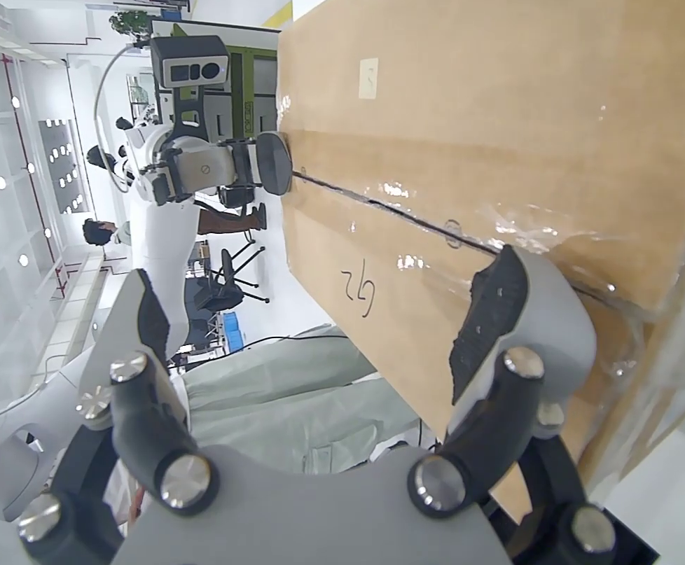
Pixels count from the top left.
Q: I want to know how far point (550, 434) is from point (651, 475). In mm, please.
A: The Euclidean distance from point (550, 434) to point (651, 475) measures 271 mm.
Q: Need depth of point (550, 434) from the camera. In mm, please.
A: Point (550, 434) sits 79 mm from the camera.
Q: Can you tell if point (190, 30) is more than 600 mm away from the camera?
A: Yes.
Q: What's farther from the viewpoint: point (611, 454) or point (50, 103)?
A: As for point (611, 454) and point (50, 103), the farther away is point (50, 103).
